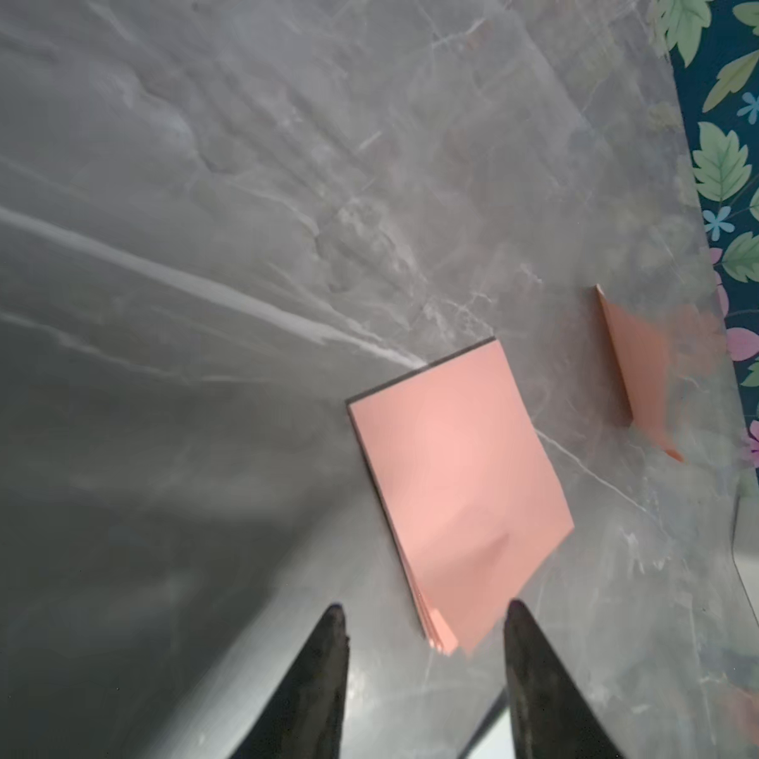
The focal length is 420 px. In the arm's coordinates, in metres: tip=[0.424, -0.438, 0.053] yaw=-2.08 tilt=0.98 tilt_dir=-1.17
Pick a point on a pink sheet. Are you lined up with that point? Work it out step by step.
Pink sheet: at (463, 472)
Where the gripper would land, going straight down: (434, 622)
Error right in the image ≈ 0.036 m
Error up in the image ≈ 0.033 m
Image right, in the arm's axes = (cos(yaw), sin(yaw)) = (cos(-2.08), sin(-2.08)) = (-0.487, -0.873)
Image up, in the arm's axes = (-sin(yaw), cos(yaw)) = (0.873, -0.487)
Move = error right × image right + error up × image up = 0.036 × (-0.487, -0.873) + 0.033 × (0.873, -0.487) = (0.011, -0.047) m
Goal = tip + move = (0.424, -0.438) + (0.011, -0.047) = (0.435, -0.485) m
Distance to move = √(0.011² + (-0.047)²) = 0.048 m
Lined up (within 0.02 m)? 0.048 ≥ 0.02, so no
